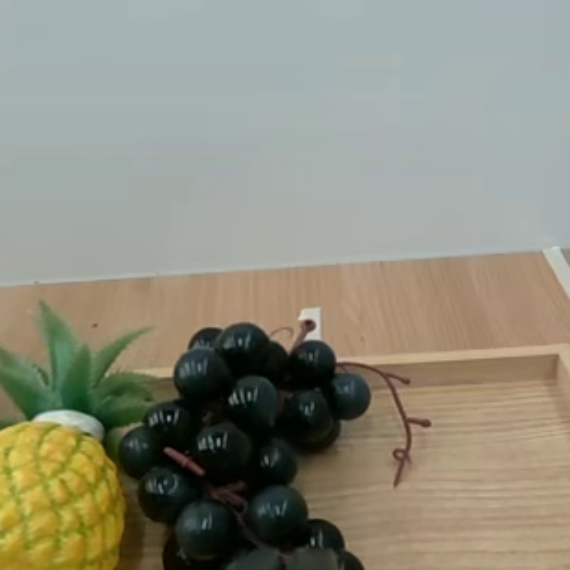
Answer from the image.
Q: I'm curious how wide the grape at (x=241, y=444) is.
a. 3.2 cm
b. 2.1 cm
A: b.
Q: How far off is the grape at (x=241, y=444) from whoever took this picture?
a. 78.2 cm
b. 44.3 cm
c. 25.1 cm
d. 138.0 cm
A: c.
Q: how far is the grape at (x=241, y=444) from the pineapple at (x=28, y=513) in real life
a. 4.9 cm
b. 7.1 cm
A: b.
